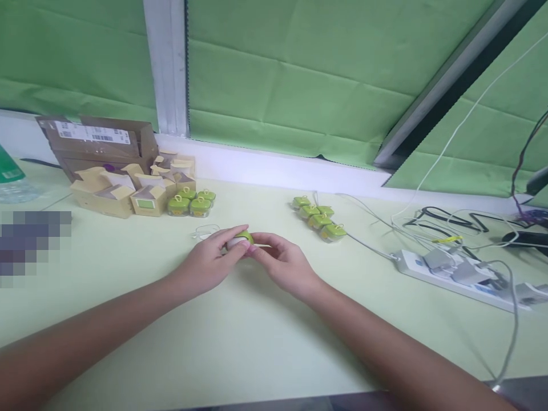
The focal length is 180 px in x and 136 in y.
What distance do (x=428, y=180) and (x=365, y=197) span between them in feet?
0.868

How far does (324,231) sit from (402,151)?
23.00 inches

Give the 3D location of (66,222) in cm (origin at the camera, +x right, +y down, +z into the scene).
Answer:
(-43.2, 4.6, 34.1)

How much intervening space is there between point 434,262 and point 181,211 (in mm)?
584

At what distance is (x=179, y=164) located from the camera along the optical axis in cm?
44.8

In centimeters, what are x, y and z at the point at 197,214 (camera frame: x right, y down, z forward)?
(-18.3, 2.9, 42.1)

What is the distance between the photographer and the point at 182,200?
409 mm

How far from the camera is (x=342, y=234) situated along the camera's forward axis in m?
0.454

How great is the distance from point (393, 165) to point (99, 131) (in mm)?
973

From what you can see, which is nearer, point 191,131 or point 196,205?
point 196,205

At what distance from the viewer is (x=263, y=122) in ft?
1.950

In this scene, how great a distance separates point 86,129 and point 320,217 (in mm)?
575

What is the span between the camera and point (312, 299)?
23.9cm

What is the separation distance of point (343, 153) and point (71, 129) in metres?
0.801

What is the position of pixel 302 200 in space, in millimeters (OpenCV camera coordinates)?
(81, -18, 548)

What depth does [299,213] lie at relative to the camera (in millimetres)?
526

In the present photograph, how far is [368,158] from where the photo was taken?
765 millimetres

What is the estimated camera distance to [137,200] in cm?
35.6

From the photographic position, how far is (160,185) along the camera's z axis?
38.0cm
